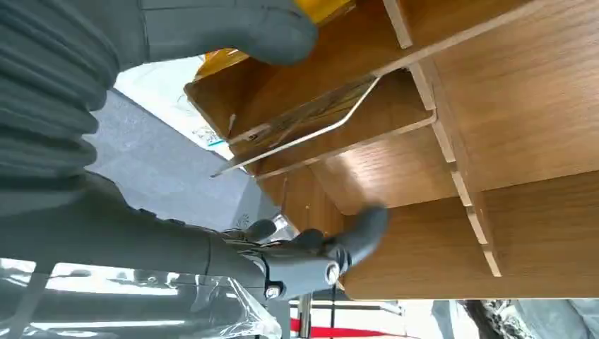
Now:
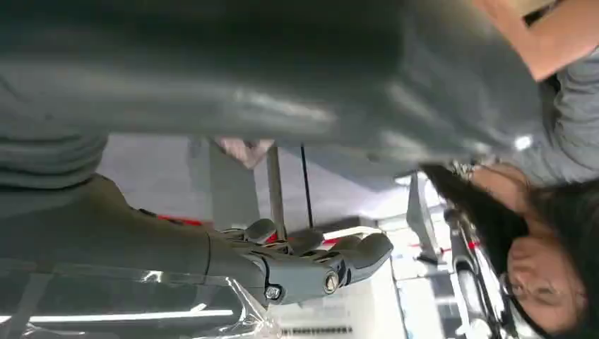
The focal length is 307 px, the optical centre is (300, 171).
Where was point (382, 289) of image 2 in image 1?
out of view
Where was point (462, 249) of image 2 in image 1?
out of view
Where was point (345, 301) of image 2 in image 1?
out of view
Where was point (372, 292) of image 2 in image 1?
out of view
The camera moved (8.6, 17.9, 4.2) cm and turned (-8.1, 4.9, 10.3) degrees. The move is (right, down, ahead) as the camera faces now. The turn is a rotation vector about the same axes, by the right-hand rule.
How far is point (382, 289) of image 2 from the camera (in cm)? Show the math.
Same point in image 1: out of view, so can't triangulate
Estimated depth ~ 436.0 cm
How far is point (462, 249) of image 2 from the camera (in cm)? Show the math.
Same point in image 1: out of view, so can't triangulate
Estimated depth ~ 152.1 cm
